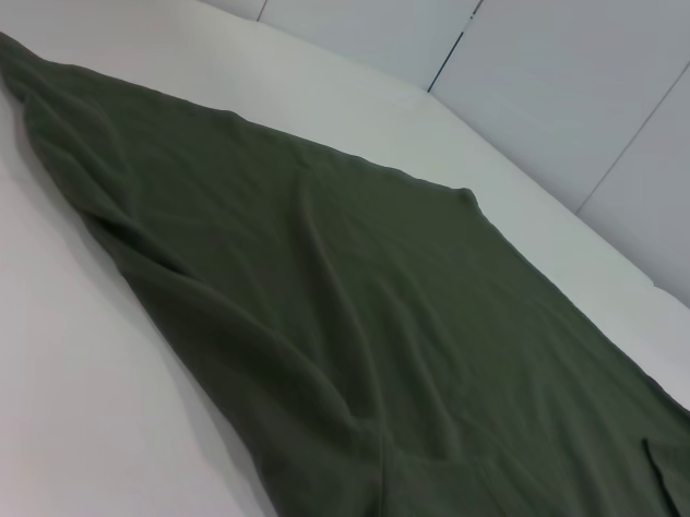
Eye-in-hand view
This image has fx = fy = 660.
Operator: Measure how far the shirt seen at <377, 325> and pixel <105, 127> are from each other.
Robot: 227mm
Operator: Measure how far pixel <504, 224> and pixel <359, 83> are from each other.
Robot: 374mm
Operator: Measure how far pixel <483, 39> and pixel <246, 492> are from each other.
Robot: 1095mm
